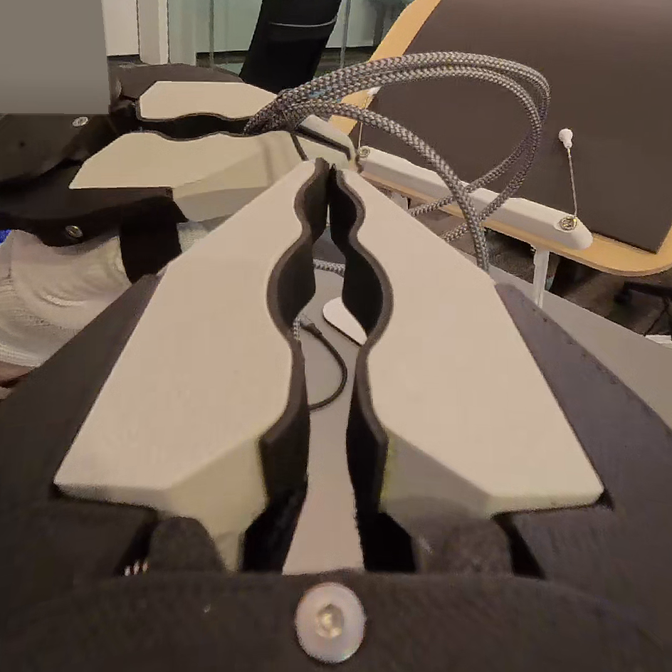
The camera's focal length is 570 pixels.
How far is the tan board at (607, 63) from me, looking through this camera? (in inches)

approx. 17.7 inches

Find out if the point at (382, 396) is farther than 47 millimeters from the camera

yes

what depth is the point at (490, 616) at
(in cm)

approx. 5.6 centimeters

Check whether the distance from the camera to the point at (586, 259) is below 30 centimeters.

no

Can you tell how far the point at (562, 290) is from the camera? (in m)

approx. 2.194 meters

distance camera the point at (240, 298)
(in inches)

approx. 3.6 inches

